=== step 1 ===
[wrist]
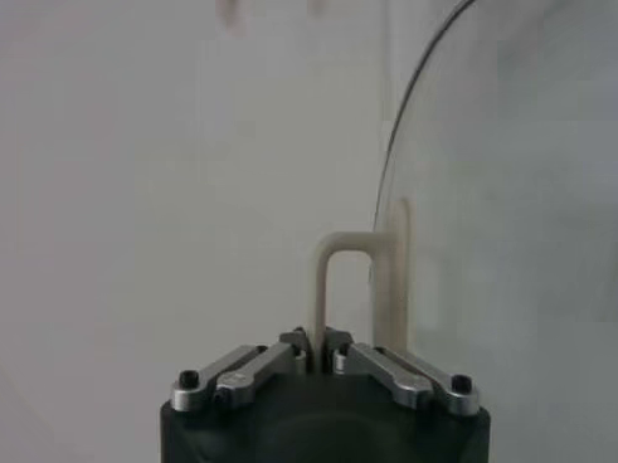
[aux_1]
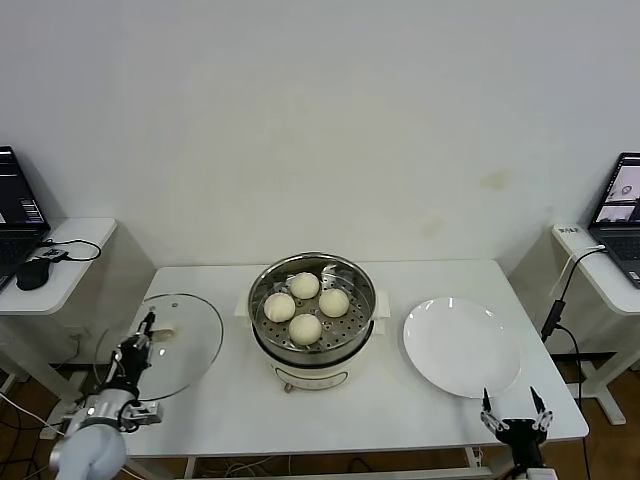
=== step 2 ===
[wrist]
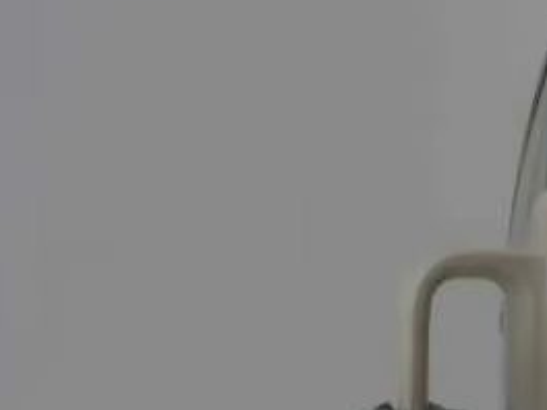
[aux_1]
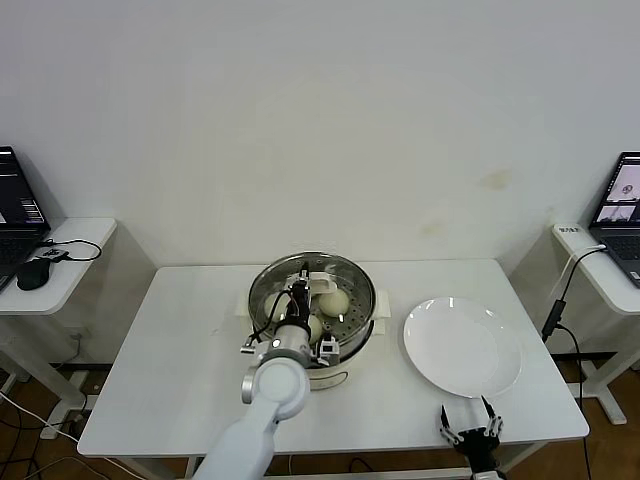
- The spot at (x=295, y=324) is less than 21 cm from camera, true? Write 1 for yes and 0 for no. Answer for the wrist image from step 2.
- 0
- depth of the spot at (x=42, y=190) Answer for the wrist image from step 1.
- 55.4 cm.
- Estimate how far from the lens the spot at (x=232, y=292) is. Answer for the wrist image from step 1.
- 57.4 cm.
